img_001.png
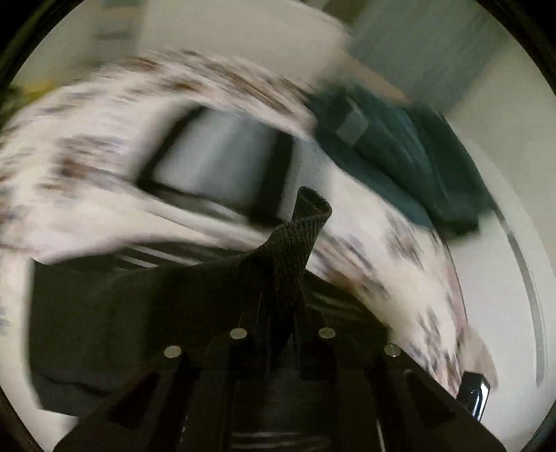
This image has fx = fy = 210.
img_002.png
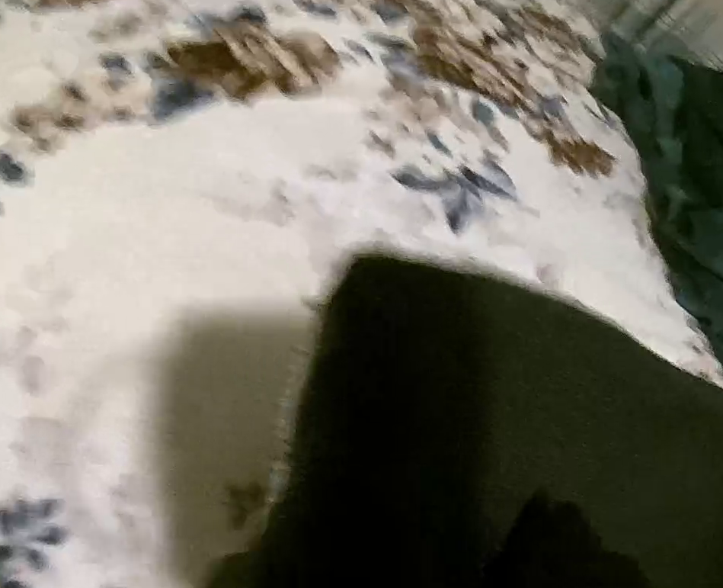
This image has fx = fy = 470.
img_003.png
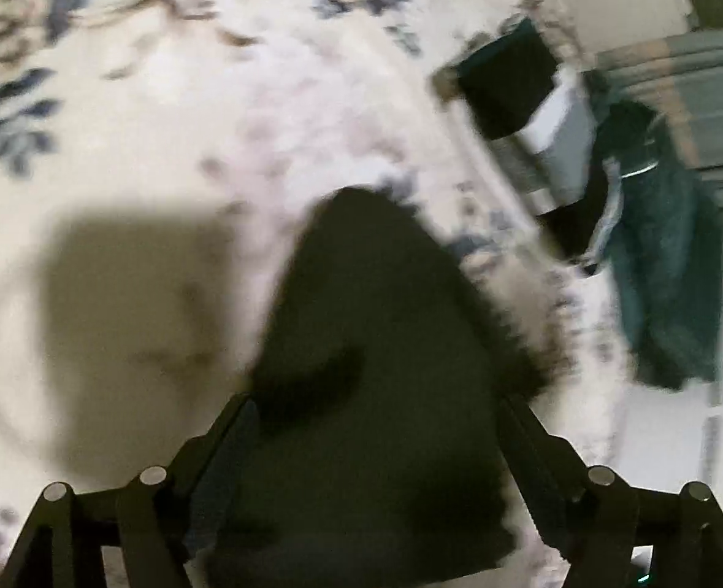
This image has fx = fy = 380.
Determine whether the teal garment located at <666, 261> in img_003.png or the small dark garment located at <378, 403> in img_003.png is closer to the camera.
The closer one is the small dark garment.
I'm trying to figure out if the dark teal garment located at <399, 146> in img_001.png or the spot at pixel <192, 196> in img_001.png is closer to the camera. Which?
The spot at pixel <192, 196> in img_001.png is nearer.
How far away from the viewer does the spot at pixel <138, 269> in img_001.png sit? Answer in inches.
The depth is 8.2 inches.
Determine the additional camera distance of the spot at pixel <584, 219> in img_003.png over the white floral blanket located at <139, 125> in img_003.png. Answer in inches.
About 7.6 inches.
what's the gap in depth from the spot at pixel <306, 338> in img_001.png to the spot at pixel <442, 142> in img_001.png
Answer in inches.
I'd say 21.0 inches.
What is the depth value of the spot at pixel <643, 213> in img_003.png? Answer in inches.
Estimated at 24.4 inches.
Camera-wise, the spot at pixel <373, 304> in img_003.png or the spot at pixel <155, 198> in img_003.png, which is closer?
That's the spot at pixel <155, 198> in img_003.png.
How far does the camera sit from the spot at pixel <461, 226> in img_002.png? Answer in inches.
I'd estimate 12.0 inches.
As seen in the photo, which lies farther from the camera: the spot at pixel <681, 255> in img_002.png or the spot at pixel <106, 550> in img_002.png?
That's the spot at pixel <681, 255> in img_002.png.
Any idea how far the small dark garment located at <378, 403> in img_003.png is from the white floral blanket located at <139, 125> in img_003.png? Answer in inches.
Just about 8.7 inches.
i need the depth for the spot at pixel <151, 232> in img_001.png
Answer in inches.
The depth is 9.6 inches.
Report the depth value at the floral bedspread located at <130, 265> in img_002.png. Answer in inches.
Looks like 8.6 inches.
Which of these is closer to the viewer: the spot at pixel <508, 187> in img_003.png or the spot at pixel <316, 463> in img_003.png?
The spot at pixel <316, 463> in img_003.png is closer.
